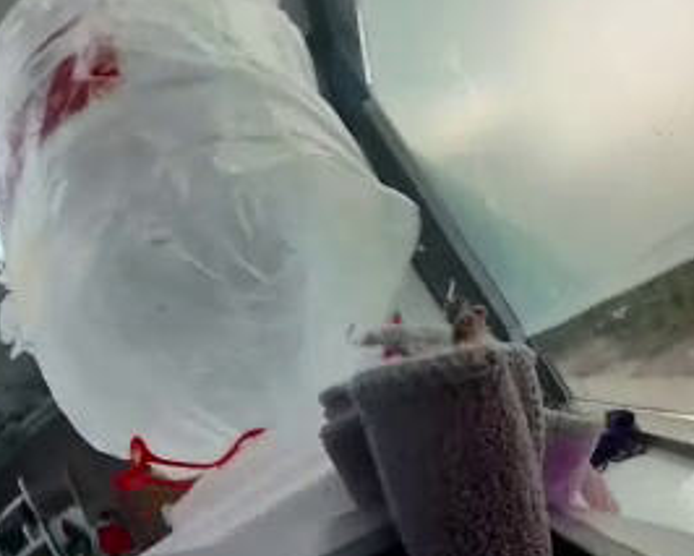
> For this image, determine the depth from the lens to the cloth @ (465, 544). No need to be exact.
0.07 meters
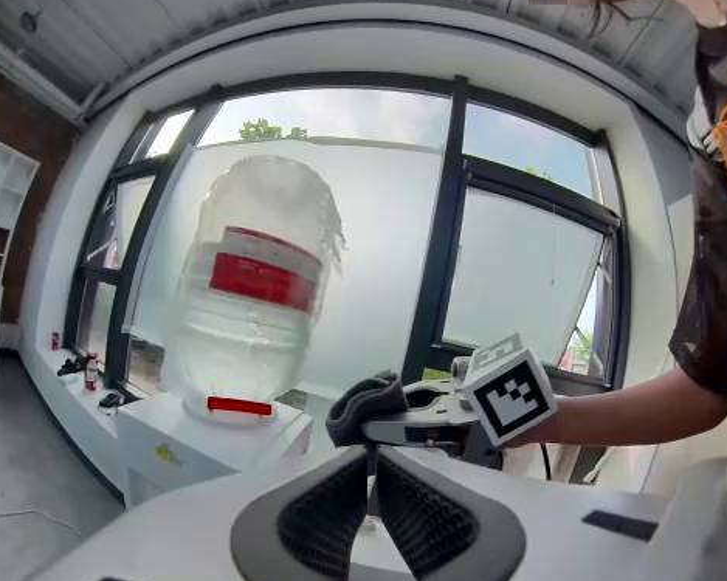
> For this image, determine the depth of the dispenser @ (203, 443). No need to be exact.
0.25 meters
